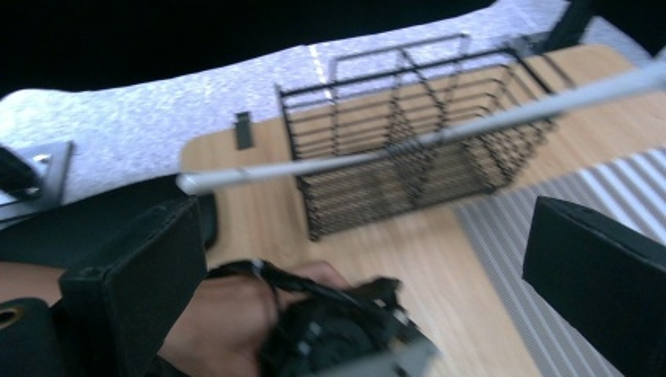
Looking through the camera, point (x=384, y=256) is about 32.6 cm away.
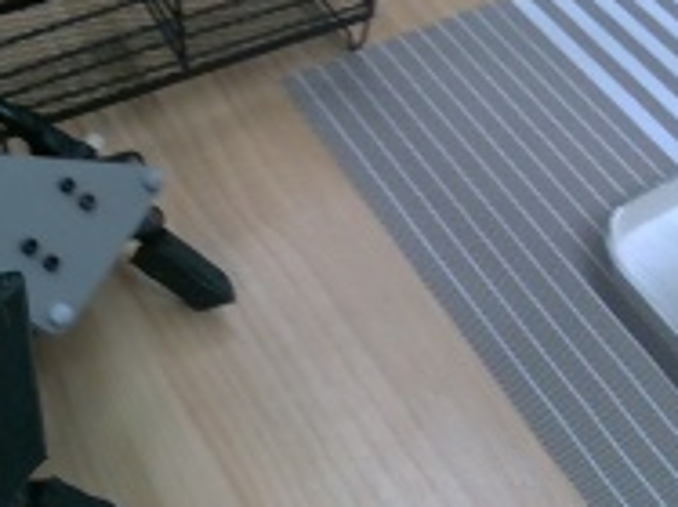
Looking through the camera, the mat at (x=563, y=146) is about 39.4 cm away.
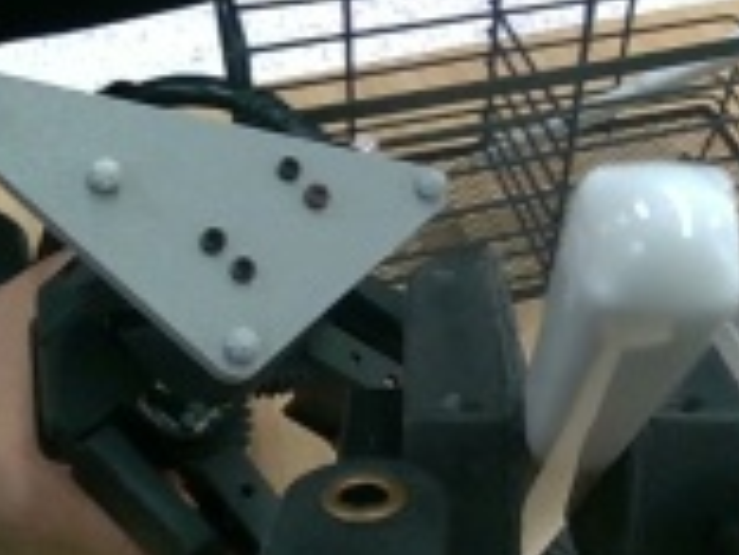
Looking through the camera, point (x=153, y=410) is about 22.4 cm away.
